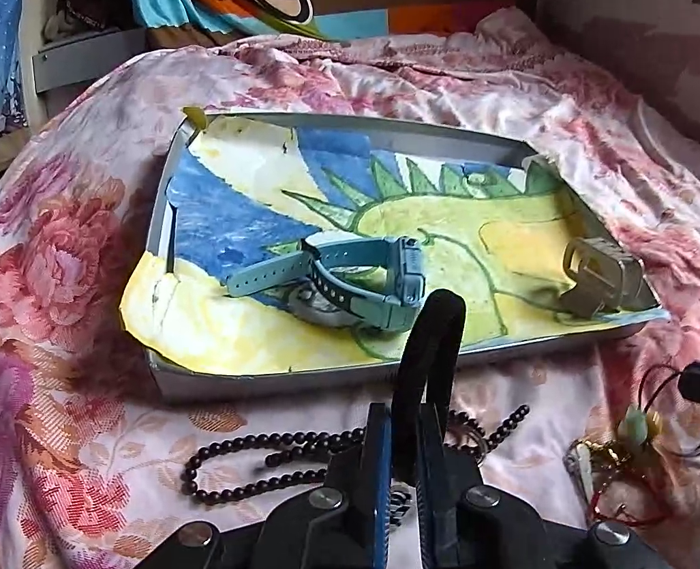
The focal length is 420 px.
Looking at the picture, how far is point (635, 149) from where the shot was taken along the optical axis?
71.6 centimetres

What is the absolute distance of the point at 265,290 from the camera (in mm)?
251

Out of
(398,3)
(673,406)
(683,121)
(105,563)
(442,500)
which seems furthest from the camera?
(398,3)

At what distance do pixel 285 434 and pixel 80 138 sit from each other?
1.288ft

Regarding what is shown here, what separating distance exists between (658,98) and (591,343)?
4.177 feet

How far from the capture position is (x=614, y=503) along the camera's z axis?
0.588 ft

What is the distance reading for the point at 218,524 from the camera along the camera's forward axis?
153 millimetres

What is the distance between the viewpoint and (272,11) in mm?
1177

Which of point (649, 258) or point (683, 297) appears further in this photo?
point (649, 258)

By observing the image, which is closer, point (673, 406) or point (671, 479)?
point (671, 479)

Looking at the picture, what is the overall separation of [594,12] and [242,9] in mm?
1310

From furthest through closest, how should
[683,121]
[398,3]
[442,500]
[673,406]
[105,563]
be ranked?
[398,3], [683,121], [673,406], [105,563], [442,500]

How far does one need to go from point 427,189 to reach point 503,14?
1414 mm

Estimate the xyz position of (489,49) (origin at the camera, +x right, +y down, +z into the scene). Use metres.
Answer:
(0.466, -0.843, 1.261)

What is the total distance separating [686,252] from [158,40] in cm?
120.0

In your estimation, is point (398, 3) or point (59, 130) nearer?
point (59, 130)

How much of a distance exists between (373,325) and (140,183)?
0.223 metres

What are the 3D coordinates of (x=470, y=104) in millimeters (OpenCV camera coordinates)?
(219, -344, 720)

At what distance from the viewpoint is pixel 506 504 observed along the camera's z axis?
6.4cm

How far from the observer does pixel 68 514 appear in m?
0.121

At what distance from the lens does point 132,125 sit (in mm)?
366

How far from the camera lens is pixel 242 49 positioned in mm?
912

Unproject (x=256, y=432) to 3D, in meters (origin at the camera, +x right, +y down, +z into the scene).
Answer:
(-0.046, 0.070, 0.189)
